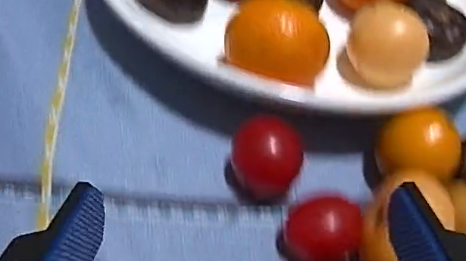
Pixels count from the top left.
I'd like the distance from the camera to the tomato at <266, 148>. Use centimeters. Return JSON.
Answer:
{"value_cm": 17.9}
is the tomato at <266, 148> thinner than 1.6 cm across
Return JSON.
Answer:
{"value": false}
